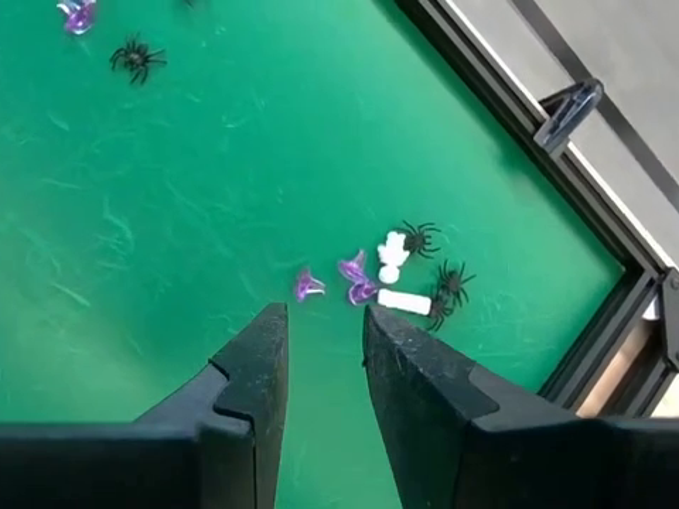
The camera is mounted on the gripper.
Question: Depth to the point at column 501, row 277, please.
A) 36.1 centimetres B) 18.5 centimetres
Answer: A

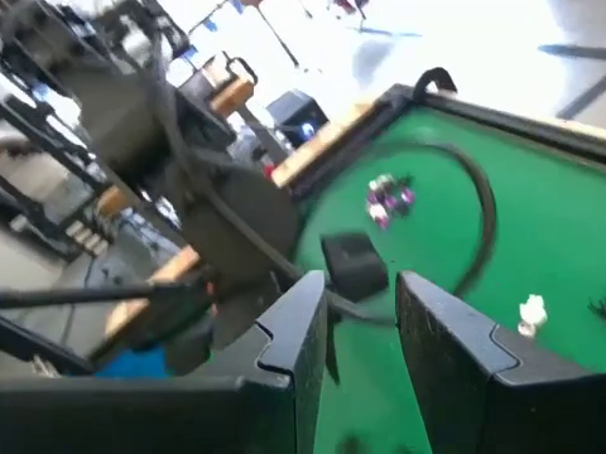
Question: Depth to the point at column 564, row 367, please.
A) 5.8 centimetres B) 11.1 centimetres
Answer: A

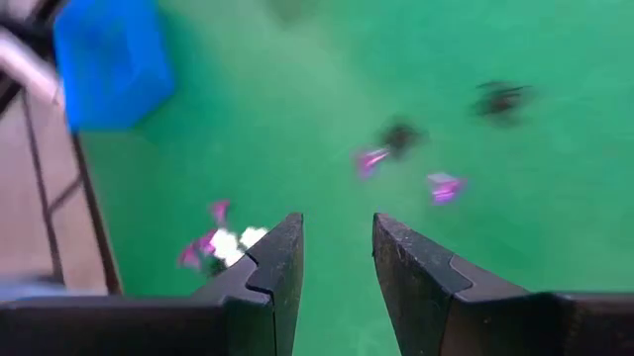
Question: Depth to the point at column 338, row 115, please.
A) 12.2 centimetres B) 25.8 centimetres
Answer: B

